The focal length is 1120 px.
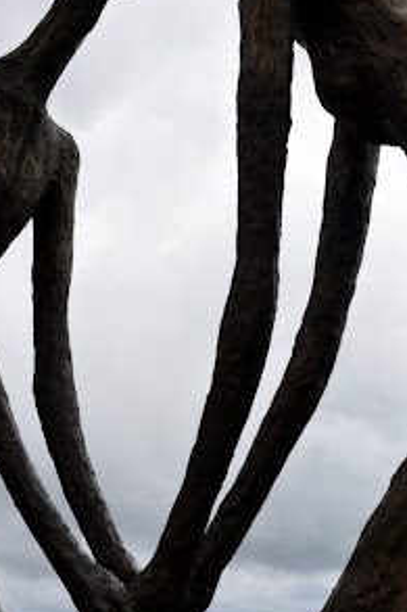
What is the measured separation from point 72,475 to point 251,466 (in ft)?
2.78

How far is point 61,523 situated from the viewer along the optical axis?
122 inches

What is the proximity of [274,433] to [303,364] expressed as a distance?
19cm

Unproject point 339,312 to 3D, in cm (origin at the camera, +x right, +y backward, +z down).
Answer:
(35, -293, 2)

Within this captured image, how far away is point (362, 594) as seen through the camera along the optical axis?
223 cm

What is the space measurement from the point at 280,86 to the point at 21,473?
4.08ft

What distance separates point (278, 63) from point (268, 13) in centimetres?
12

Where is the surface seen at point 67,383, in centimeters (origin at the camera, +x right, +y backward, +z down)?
(-44, -365, 25)

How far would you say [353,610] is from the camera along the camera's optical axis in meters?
2.23

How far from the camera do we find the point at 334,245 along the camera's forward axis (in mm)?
2987

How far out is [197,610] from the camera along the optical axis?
282cm

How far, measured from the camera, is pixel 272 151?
2.74 m

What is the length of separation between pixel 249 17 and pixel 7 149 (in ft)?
3.46

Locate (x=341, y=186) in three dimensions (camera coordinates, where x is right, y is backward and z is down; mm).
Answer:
(367, -3034, -313)

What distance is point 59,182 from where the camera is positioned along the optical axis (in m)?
3.78

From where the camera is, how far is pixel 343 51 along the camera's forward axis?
2.79m

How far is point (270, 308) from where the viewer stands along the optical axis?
269 centimetres
